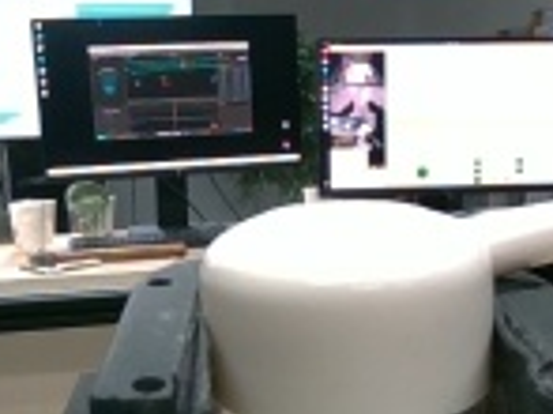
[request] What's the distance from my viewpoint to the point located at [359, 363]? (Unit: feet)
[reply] 0.3 feet
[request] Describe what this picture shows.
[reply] A large, smooth white rounded object sits close to the camera between dark grey parts, with a desk holding computer monitors, a white cup and a glass behind it.
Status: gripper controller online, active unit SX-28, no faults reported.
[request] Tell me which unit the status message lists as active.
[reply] The active unit is SX-28.
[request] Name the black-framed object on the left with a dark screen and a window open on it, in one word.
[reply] Monitor
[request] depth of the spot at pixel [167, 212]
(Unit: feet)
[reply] 6.3 feet
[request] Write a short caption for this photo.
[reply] A smooth white object in front of a desk with computer screens.
